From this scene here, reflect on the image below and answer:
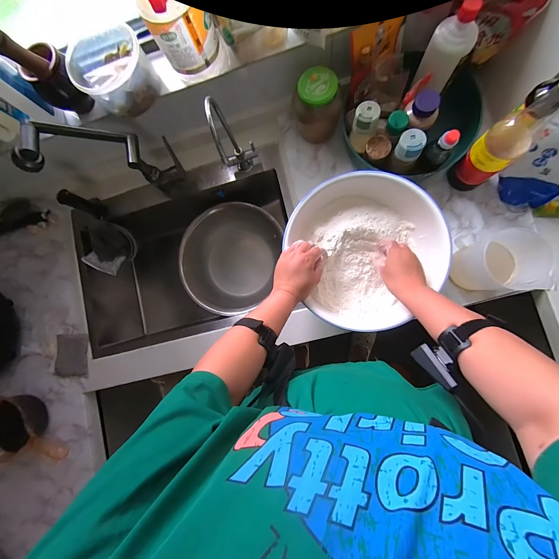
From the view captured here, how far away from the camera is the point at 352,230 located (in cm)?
54.1

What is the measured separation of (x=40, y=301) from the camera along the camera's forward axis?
2.257 ft

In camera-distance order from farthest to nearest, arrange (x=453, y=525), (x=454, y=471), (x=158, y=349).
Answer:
(x=158, y=349)
(x=454, y=471)
(x=453, y=525)

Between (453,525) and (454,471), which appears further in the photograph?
(454,471)

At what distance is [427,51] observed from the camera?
1.617ft

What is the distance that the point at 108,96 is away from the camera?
48.8cm

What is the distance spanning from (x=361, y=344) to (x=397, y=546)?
46.23 inches

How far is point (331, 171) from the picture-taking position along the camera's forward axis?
644 millimetres

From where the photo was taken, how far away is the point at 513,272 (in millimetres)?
509

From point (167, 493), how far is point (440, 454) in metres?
0.21

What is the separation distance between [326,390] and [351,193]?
46.9 cm

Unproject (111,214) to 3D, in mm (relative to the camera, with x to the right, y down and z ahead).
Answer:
(-480, -187, 718)

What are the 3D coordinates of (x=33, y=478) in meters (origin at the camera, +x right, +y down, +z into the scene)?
(-0.681, 0.550, 0.694)

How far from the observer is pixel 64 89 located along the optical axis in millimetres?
503

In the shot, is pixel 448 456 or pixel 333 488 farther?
pixel 448 456

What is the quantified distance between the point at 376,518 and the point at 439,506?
44mm

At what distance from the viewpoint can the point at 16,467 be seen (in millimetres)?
693

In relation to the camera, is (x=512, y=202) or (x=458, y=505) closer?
(x=458, y=505)

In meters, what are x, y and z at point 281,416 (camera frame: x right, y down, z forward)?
(0.002, 0.134, 0.245)

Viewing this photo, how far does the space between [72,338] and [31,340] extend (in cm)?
12.0

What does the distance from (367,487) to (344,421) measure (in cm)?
5.6

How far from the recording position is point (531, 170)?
0.51 meters

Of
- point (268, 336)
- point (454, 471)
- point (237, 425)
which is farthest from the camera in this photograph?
point (268, 336)
